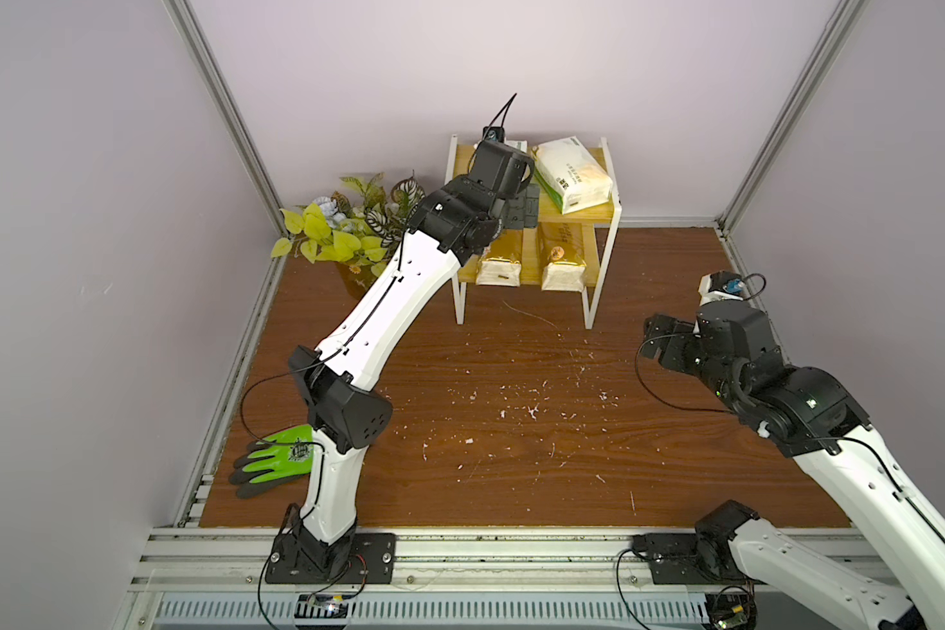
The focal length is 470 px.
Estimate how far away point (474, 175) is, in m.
0.576
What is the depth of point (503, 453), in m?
0.862
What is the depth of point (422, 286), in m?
0.518
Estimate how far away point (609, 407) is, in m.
0.917
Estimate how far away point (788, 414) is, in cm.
45.0
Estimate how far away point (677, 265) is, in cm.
118.5
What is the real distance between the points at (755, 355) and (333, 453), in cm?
48.5
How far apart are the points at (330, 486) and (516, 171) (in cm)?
45.7
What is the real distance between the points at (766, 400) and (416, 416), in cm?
62.1
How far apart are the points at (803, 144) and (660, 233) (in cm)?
35.8
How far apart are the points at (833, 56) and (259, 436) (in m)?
1.304
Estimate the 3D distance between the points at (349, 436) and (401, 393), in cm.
43.9
